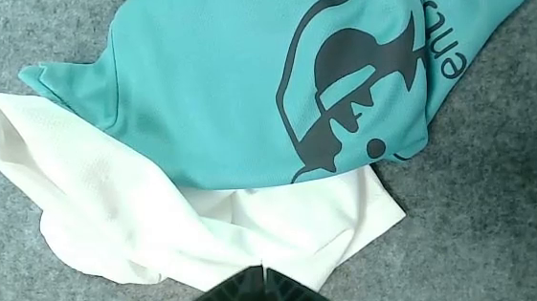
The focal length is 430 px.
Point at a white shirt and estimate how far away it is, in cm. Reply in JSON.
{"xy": [128, 219], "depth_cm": 20.6}
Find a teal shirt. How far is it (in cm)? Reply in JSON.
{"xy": [253, 72], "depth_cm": 21.7}
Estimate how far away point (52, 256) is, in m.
0.277
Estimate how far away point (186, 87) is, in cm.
22.3
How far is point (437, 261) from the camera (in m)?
0.240
